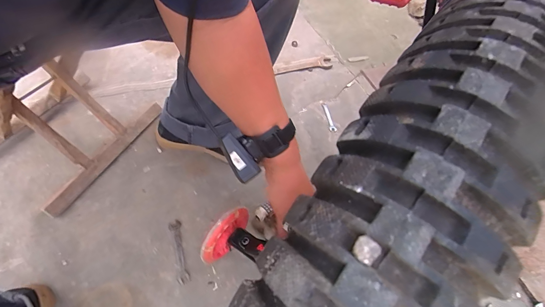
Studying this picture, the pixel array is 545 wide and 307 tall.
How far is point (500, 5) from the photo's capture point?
4.02 inches

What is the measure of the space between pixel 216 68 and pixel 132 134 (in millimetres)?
430

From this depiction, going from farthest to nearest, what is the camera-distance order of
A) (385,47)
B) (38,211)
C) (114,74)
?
(385,47) > (114,74) > (38,211)

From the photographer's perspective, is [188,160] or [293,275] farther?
[188,160]

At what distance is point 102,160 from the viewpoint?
626mm

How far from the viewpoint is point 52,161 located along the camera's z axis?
626 mm

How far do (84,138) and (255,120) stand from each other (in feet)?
1.715

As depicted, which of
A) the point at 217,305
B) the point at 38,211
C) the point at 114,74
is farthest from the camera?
the point at 114,74

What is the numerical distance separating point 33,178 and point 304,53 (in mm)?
780

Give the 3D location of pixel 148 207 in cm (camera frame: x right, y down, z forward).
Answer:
(-25.1, 11.0, 60.5)

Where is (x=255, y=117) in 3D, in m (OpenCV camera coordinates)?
(-0.021, -0.045, 0.370)

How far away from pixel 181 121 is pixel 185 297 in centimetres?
31.9

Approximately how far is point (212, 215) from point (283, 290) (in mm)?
553

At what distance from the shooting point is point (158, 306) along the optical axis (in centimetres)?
49.6

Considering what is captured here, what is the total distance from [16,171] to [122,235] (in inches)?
10.78

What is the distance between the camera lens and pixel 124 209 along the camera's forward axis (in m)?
0.599

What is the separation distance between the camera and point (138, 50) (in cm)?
91.3

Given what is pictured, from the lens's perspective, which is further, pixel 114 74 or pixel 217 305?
pixel 114 74

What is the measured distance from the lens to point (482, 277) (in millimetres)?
64

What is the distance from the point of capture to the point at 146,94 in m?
0.789

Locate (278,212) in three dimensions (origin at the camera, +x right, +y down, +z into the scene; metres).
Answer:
(0.008, 0.086, 0.429)

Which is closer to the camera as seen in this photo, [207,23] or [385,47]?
[207,23]

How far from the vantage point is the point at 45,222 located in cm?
55.8
